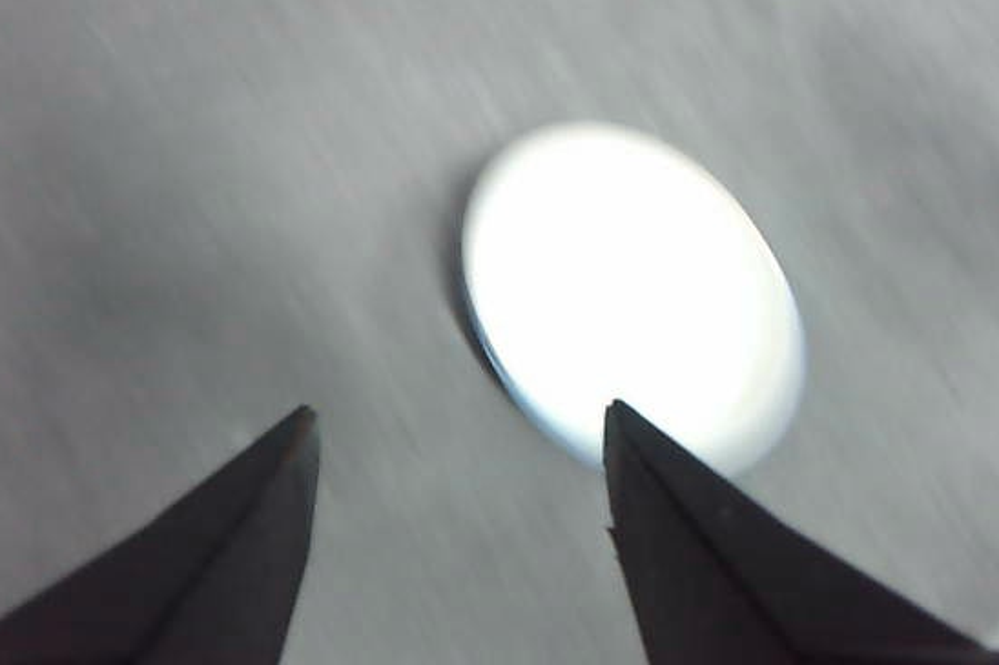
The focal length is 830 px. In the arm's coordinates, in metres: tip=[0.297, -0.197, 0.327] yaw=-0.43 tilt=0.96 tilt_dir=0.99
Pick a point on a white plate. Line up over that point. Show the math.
White plate: pixel (635, 294)
Going straight down, the gripper lands at: (330, 662)
Error right in the picture ≈ 0.163 m
Error up in the picture ≈ 0.197 m
Picture right, in the arm's axes = (cos(yaw), sin(yaw)) = (cos(-0.43), sin(-0.43)) = (0.909, -0.417)
Picture up, in the arm's axes = (-sin(yaw), cos(yaw)) = (0.417, 0.909)
Move = error right · picture right + error up · picture up = 0.163 · (0.909, -0.417) + 0.197 · (0.417, 0.909) = (0.230, 0.111) m
Target = tip + move = (0.297, -0.197) + (0.230, 0.111) = (0.527, -0.086) m
Distance to move = √(0.230² + 0.111²) = 0.255 m
Lined up before moving (within 0.02 m)? 0.255 ≥ 0.02, so no
